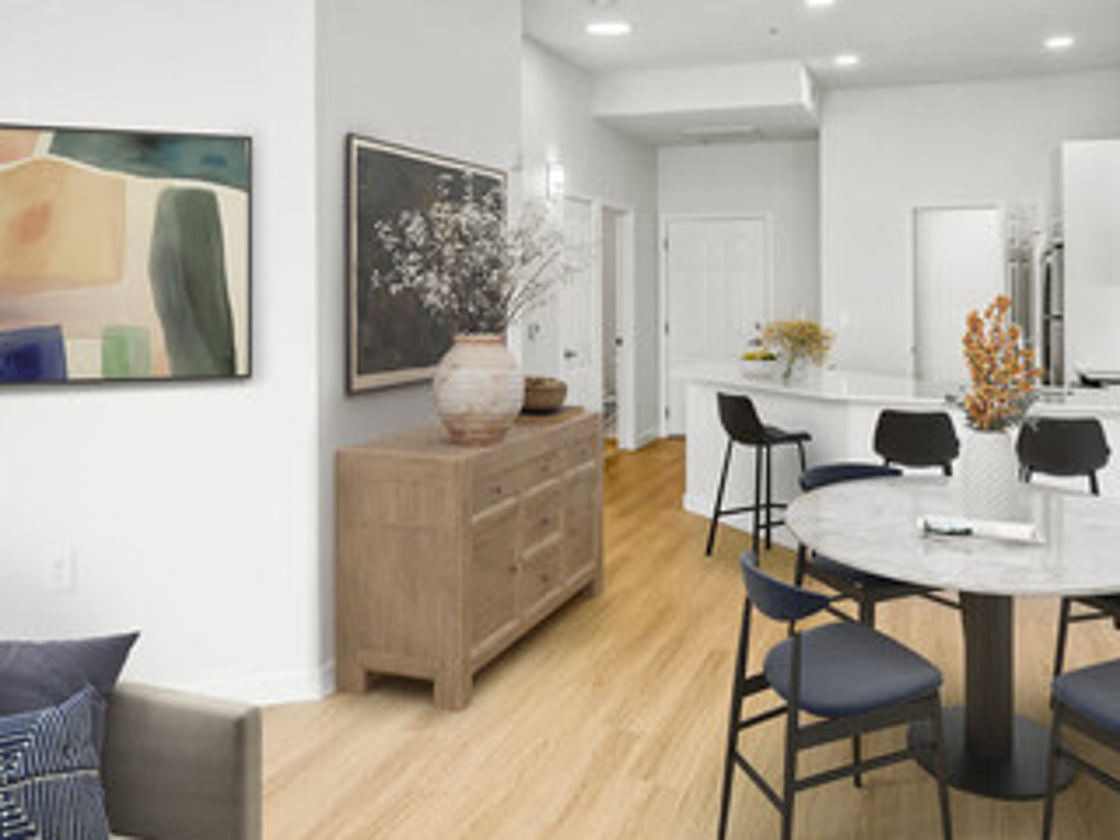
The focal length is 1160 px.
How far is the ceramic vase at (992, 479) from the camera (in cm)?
313.9
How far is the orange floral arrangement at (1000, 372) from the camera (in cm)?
310.5
